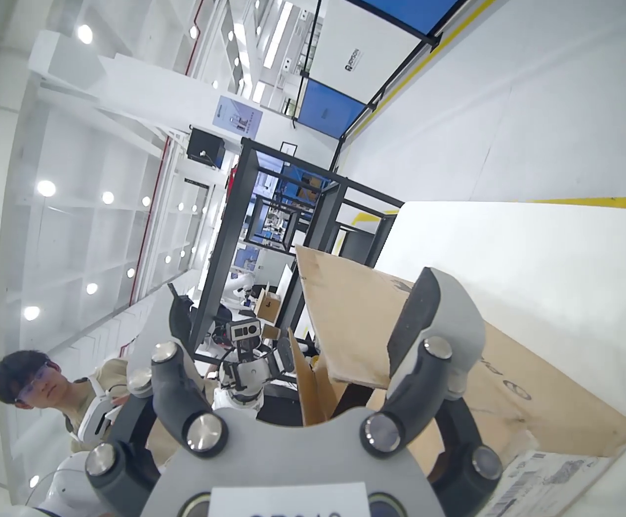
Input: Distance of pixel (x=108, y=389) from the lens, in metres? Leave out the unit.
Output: 0.777
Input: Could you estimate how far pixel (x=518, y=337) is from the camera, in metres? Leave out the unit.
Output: 0.291
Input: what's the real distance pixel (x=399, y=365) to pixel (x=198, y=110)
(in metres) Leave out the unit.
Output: 3.874
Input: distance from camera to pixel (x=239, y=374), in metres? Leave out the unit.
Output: 0.399
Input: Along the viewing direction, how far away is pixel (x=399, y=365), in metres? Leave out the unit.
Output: 0.082
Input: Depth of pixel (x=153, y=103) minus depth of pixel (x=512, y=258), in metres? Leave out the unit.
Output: 2.682
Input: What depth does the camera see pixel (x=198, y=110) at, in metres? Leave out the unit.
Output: 3.021
